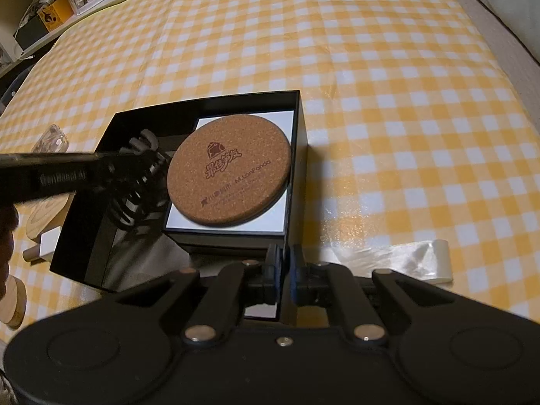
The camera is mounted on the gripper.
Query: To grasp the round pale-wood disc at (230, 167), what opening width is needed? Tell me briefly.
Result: The round pale-wood disc at (230, 167): about 9.4 cm.
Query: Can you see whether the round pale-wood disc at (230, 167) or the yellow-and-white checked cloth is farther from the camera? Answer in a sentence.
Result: The yellow-and-white checked cloth is more distant.
